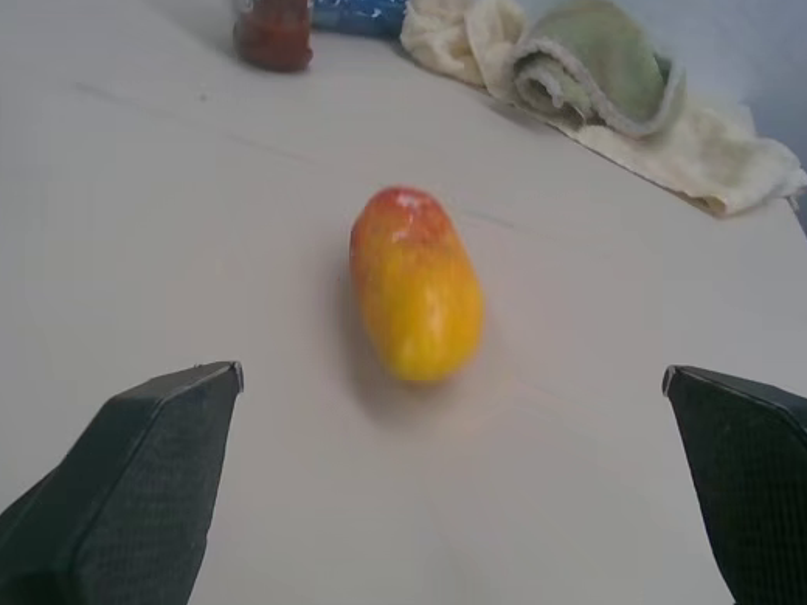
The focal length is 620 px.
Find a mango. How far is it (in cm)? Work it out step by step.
Location: (416, 286)
Opposite edges: (359, 306), (468, 262)
Size in the image = sqrt((468 - 359)**2 + (306 - 262)**2) = 118 px
Physical size ~ 4.9 cm
Depth = focal length * physical size / size in the image = 620 * 4.9 / 118 = 25.7 cm
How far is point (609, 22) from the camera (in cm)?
51.1
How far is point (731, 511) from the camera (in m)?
0.081
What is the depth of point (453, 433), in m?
0.247
